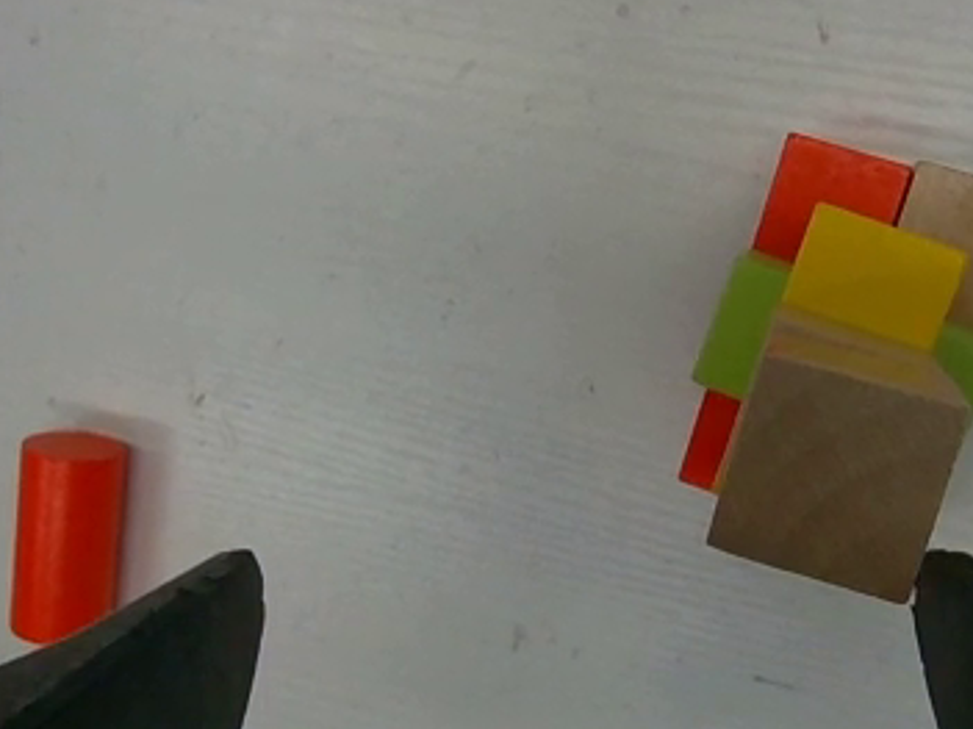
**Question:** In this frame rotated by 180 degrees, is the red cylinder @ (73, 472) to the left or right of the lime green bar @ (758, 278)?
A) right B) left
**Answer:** A

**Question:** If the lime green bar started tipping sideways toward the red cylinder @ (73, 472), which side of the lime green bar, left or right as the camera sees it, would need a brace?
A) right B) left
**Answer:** B

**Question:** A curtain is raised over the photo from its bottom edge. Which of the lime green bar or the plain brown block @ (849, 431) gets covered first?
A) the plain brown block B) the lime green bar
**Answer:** A

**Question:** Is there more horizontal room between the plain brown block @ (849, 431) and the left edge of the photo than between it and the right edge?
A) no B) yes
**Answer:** B

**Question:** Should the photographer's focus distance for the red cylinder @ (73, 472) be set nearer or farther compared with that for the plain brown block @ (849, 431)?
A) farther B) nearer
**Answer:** A

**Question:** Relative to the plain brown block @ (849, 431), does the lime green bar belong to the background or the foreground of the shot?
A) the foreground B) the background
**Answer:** B

